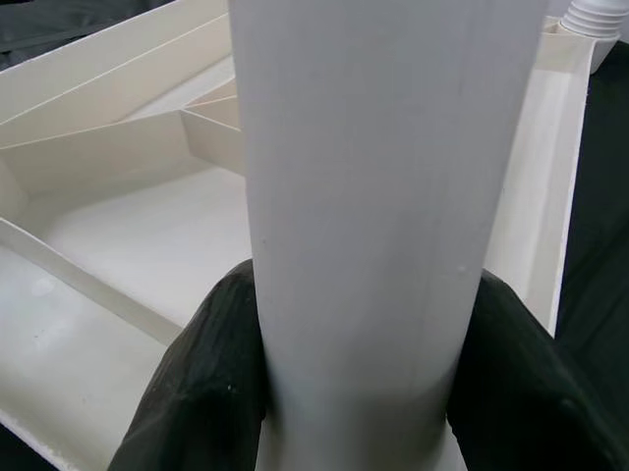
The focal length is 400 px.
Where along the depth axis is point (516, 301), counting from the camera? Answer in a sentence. I'd estimate 6.6cm.
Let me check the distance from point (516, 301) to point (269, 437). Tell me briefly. Around 5.0cm, point to point.
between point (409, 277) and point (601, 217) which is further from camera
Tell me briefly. Point (601, 217), by depth.
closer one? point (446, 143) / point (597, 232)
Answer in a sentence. The nearer one is point (446, 143).
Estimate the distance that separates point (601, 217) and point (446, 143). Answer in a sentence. It comes to 20.7cm.
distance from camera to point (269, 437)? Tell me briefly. 7.3cm from the camera.
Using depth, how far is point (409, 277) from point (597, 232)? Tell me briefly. About 19.6cm apart.
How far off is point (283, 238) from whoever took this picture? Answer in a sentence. That's 5.6cm.
